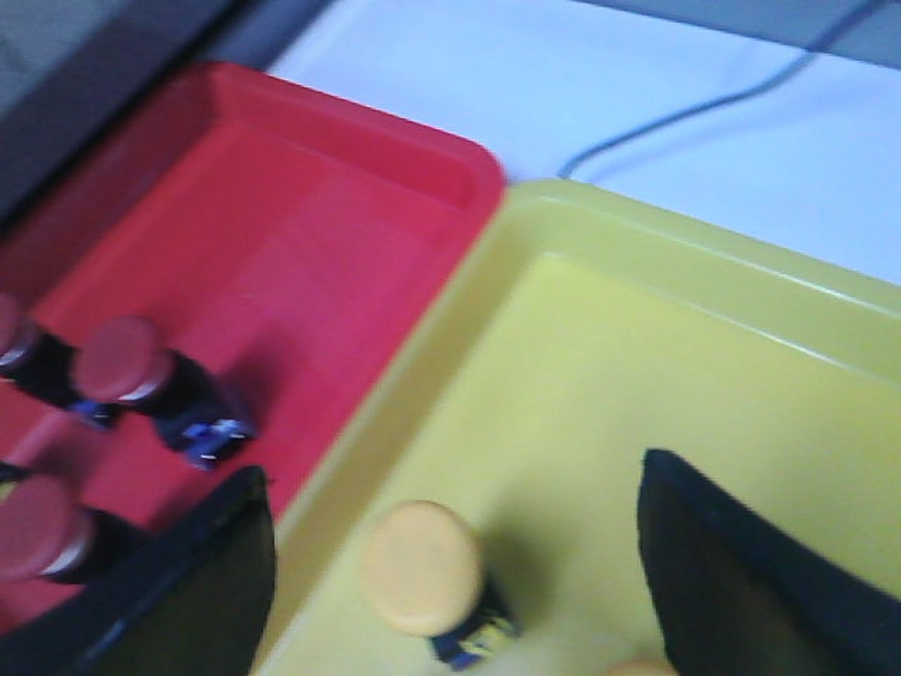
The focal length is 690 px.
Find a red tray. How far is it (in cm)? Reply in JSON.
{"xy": [289, 224], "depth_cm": 39.9}
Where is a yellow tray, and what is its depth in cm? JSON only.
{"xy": [608, 327], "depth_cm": 31.1}
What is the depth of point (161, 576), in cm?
8.1
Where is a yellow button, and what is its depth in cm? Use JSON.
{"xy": [424, 578], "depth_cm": 19.9}
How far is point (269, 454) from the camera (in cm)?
32.1
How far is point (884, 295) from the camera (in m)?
0.25
